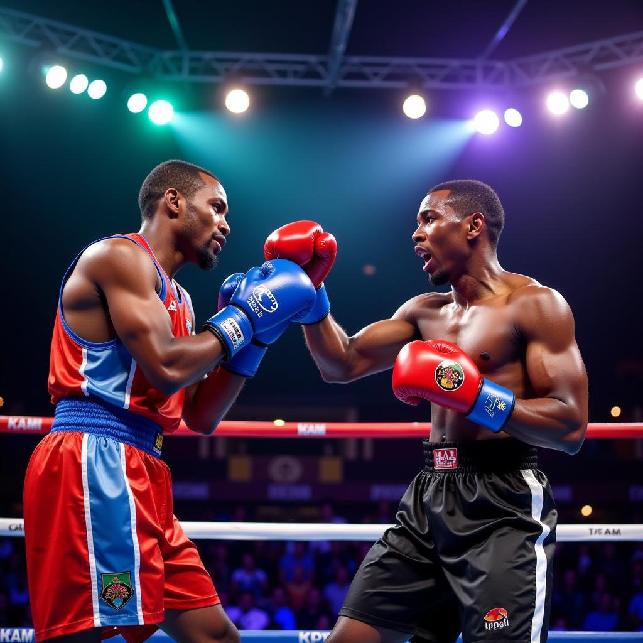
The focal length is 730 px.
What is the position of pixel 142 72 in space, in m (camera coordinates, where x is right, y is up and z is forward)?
(-1.61, 2.23, 6.51)

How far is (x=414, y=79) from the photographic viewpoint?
255 inches

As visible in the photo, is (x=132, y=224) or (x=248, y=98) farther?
(x=132, y=224)

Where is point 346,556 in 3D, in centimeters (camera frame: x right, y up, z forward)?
(29, -270, 837)

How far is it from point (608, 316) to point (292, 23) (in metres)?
6.74

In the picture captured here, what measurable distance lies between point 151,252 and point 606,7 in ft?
17.2

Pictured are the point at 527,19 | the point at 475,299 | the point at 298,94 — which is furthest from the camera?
the point at 298,94

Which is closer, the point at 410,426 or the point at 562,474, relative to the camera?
the point at 410,426

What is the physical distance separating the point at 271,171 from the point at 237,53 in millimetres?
1653

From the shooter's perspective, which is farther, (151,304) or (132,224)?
(132,224)

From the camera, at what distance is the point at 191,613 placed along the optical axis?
1.97 metres

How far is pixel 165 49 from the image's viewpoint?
21.6 ft

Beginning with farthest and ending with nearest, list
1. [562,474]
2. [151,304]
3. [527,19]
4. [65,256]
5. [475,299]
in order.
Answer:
[562,474] → [65,256] → [527,19] → [475,299] → [151,304]

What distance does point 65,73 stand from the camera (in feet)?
19.8

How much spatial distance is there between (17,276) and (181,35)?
440cm

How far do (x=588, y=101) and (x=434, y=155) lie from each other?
5.98 ft

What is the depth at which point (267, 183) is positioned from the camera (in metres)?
7.98

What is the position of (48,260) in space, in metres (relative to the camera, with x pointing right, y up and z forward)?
(-3.40, 0.76, 9.05)

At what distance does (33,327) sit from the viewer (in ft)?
33.2

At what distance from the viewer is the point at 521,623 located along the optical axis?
1.87 metres

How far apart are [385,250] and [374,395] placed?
3.63 metres

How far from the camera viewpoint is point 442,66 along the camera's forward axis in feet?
22.3

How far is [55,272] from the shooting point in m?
9.26
